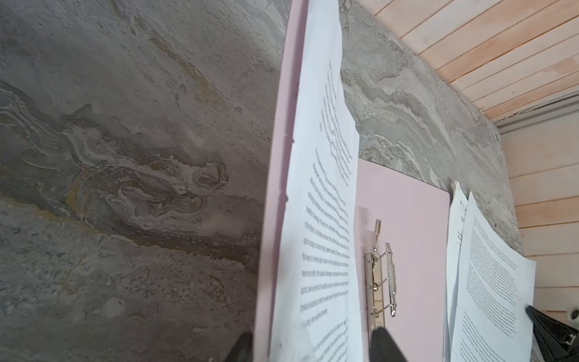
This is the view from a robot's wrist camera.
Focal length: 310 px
Input: Who's closer to the camera, the surface at (69, 53) or the surface at (502, 124)?
Output: It looks like the surface at (69, 53) is nearer.
Input: How far off is the surface at (93, 81) from whoever took this picture? I need it in millimetres.
Output: Looks like 204 millimetres.
Input: How far is the surface at (73, 159) to the surface at (93, 81)? I need it in millimetres.
Output: It comes to 49 millimetres.
Input: Need to know the nearer one: the surface at (478, 355) or the surface at (8, 23).
Output: The surface at (8, 23), it seems.
